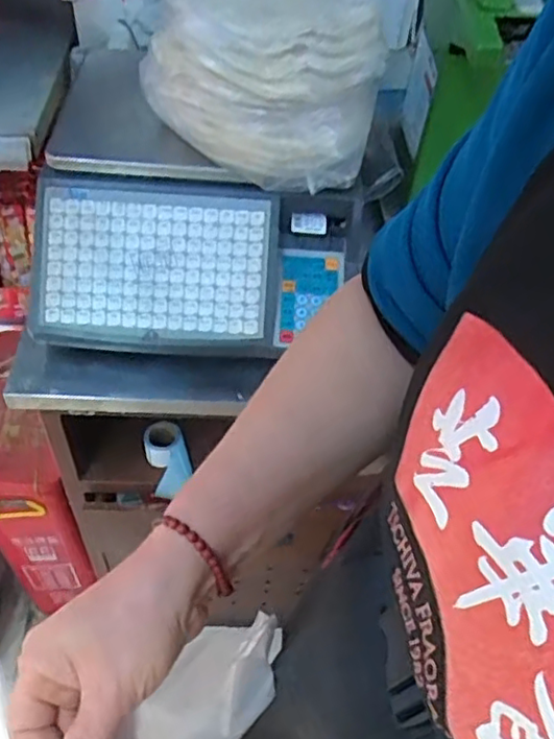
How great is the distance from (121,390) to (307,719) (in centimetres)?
44.1

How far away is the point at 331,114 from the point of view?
682 millimetres

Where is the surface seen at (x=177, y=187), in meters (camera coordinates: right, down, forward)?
(-0.106, -0.192, 0.717)

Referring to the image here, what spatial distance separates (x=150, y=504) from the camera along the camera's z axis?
2.906ft

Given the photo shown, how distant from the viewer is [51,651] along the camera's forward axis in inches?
11.98

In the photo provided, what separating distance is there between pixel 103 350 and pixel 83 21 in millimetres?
638

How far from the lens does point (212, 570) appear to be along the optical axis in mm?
328

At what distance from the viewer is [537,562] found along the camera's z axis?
7.67 inches

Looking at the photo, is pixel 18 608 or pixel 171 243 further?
pixel 18 608

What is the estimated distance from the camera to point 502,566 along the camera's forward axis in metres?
0.203

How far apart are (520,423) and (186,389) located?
1.800ft

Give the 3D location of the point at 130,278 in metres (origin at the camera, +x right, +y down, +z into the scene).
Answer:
(-0.155, -0.096, 0.706)

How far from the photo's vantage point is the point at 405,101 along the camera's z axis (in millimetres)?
984

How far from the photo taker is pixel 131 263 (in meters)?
0.707

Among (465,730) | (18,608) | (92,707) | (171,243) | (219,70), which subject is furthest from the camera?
(18,608)

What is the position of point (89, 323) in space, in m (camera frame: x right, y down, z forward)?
(-0.200, -0.049, 0.705)

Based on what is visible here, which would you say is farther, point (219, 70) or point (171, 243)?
point (171, 243)

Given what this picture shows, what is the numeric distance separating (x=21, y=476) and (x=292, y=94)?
599mm

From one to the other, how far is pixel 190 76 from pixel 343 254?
0.791ft

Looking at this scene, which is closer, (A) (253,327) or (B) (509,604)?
(B) (509,604)

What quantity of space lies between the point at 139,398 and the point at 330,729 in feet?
1.485

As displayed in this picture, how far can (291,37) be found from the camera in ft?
2.118

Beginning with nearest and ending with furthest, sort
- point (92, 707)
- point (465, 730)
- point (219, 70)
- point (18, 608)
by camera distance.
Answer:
point (465, 730), point (92, 707), point (219, 70), point (18, 608)
